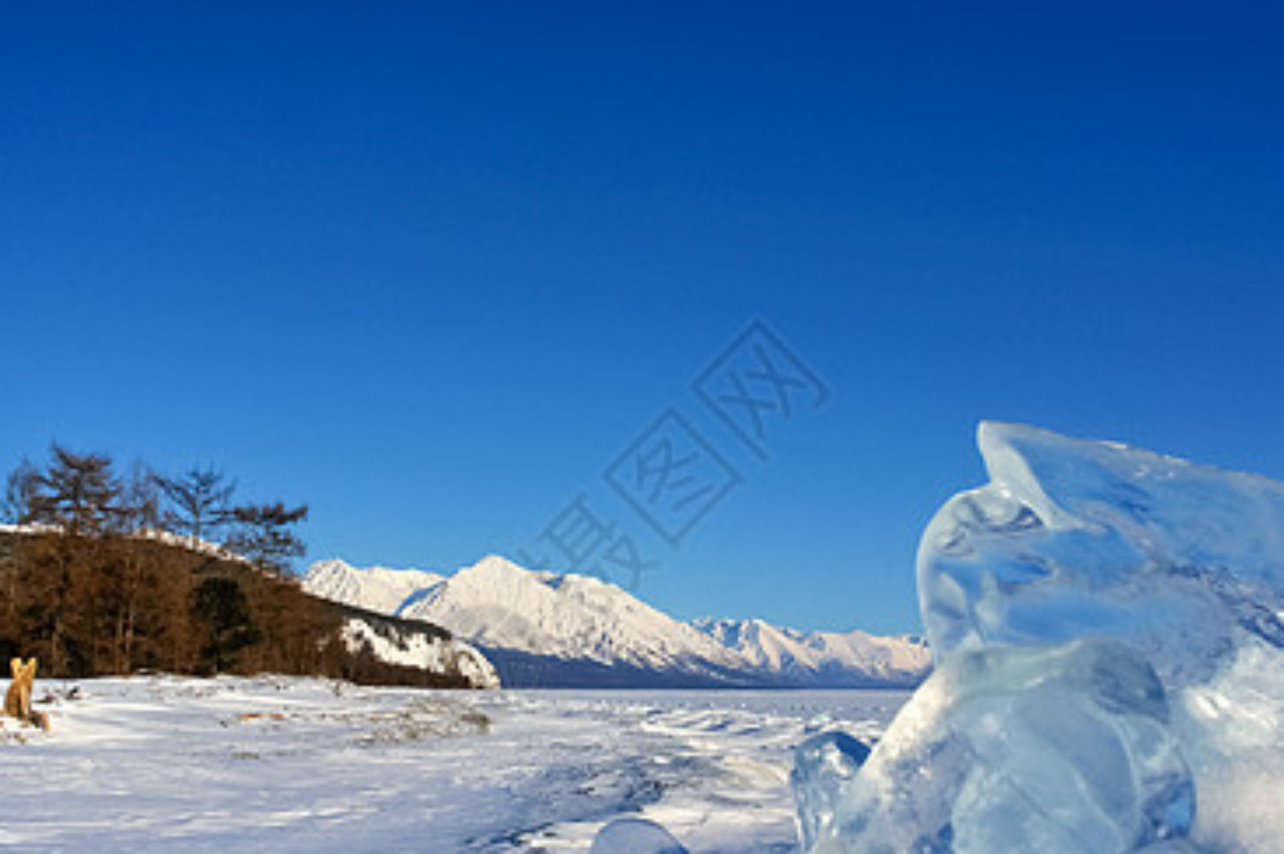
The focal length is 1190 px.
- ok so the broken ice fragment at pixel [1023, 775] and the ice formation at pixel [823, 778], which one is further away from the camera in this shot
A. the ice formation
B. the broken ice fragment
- A
